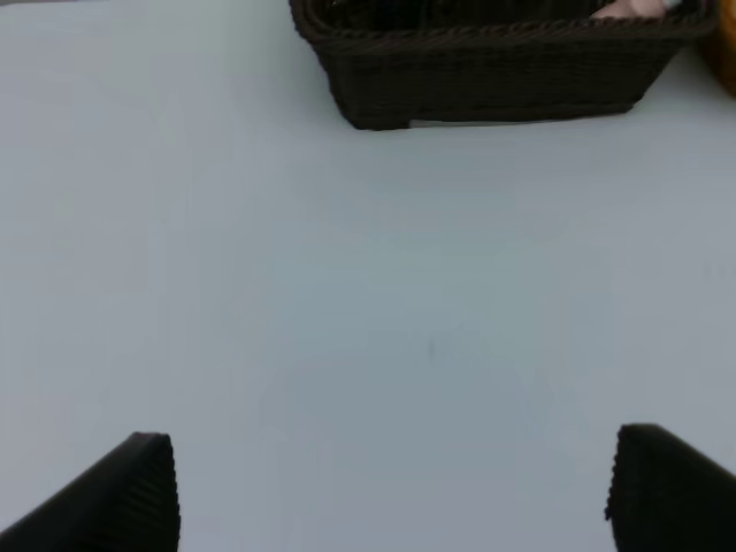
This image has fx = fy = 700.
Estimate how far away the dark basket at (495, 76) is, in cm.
49.3
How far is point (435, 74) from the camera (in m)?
0.477
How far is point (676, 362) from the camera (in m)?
0.432
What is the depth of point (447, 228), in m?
0.484
